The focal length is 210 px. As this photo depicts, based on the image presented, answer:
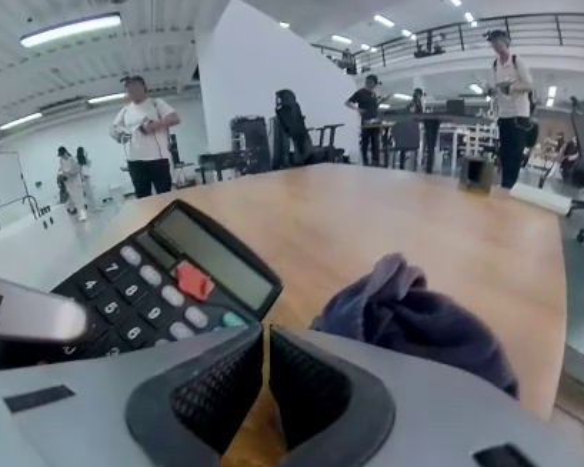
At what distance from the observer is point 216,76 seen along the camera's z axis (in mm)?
2616

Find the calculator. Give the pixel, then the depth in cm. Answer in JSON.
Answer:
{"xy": [162, 277], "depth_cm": 13.0}

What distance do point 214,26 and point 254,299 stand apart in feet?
11.785

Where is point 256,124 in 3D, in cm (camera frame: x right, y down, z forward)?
(-53.4, -168.7, 306.7)

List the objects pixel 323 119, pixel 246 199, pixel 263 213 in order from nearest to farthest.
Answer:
pixel 263 213
pixel 246 199
pixel 323 119

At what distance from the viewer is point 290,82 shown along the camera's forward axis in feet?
11.551

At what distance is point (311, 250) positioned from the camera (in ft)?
0.924

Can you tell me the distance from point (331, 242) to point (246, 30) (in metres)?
4.237

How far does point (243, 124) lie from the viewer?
297.7 centimetres

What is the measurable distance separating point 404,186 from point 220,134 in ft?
10.102

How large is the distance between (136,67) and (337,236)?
485.4cm

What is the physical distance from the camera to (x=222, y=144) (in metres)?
3.014

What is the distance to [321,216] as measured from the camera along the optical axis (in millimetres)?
396

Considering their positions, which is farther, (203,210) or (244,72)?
(244,72)

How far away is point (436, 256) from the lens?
0.249 m

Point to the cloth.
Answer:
(419, 320)

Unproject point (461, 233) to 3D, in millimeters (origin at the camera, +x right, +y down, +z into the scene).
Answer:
(267, 3, 297)

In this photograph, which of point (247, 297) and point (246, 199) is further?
point (246, 199)

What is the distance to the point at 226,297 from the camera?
0.473 feet
